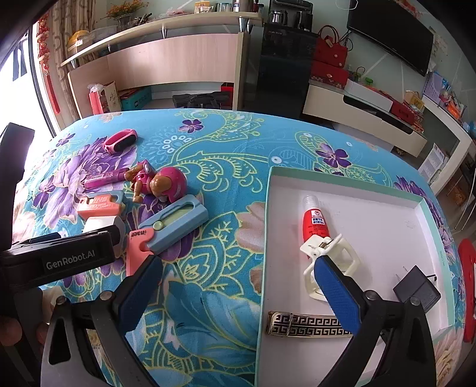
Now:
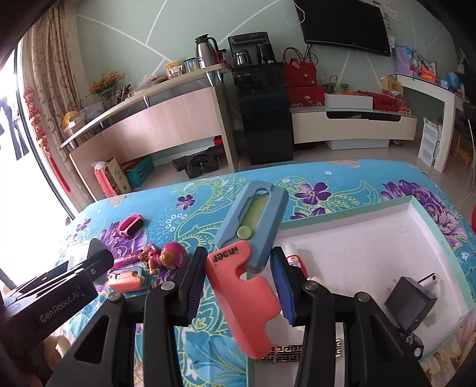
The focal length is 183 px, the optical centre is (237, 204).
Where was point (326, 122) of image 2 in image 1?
[341, 105]
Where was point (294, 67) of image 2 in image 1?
[327, 44]
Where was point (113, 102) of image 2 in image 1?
[128, 27]
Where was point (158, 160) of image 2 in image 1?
[157, 93]
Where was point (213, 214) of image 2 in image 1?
[223, 144]
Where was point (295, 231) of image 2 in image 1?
[316, 185]
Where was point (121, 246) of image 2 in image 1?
[103, 163]
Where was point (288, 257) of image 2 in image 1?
[312, 210]
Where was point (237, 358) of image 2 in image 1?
[236, 324]
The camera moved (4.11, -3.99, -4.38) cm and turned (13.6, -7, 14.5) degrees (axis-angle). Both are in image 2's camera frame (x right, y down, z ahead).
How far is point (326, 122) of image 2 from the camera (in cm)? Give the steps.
Match in image 1: (341, 105)
Lens distortion: too large to triangulate
Depth ≈ 109.4 cm
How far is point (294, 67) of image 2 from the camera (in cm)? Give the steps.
Match in image 1: (327, 44)
Lens distortion: too large to triangulate
Depth ≈ 103.2 cm
